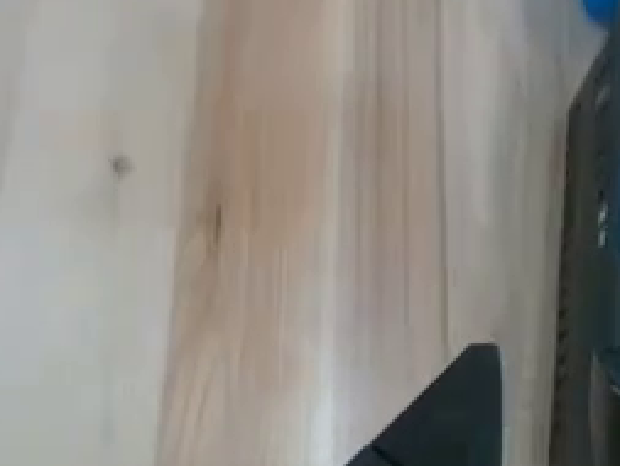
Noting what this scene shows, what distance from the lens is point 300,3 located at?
256mm

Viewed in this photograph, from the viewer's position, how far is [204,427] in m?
0.208

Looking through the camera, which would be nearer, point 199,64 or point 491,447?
point 491,447

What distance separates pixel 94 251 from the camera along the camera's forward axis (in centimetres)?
21.7

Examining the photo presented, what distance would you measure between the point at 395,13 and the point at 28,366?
0.152 m

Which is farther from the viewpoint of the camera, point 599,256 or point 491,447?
point 599,256

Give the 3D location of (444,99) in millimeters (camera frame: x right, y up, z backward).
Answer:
(44, 44, -257)

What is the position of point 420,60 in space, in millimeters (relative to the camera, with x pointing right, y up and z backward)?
(37, 57, -260)

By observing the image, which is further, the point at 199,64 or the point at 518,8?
the point at 518,8

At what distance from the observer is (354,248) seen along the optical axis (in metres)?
0.233

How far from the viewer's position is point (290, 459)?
20.9 centimetres

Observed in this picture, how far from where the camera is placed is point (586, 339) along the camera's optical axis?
20.2 cm

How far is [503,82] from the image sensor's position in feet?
0.870

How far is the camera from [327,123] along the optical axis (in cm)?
24.4

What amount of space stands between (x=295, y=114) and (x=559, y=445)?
0.406ft

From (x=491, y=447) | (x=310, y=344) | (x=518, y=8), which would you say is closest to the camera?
(x=491, y=447)

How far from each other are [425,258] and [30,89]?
0.380ft

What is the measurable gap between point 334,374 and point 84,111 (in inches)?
3.82

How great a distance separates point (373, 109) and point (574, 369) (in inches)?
3.95

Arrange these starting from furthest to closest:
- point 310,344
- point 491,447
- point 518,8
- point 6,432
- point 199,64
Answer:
point 518,8 > point 199,64 > point 310,344 > point 6,432 > point 491,447

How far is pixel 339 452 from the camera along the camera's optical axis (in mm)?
212

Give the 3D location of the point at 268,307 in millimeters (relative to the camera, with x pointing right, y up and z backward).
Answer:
(-10, -20, -222)

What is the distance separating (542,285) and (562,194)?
0.034 metres
